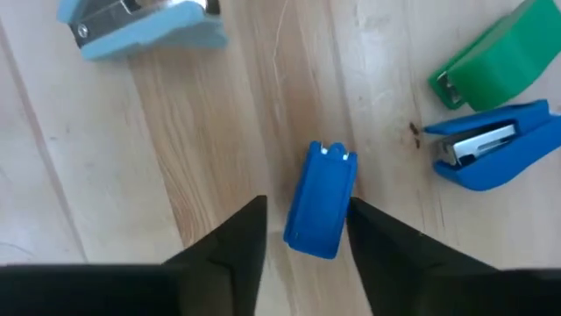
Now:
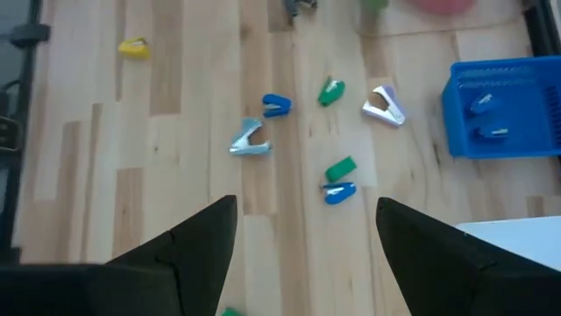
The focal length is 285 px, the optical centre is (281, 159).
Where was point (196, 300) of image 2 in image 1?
on the gripper
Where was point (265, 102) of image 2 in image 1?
out of view
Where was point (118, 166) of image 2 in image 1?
out of view
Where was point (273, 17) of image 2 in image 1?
out of view
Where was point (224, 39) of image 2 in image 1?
out of view
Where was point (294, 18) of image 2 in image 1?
out of view
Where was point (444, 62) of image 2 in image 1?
out of view
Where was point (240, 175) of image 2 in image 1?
[142, 129]
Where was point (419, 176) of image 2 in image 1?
out of view
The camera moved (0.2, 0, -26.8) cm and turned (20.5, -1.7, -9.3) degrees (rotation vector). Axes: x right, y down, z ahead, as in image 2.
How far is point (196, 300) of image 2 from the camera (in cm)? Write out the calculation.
Same point in image 1: it moves with the camera, so can't triangulate
Depth by eye ≈ 6.9 cm
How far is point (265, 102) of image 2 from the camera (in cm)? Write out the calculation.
Same point in image 1: out of view, so can't triangulate
Depth by eye ≈ 38.4 cm
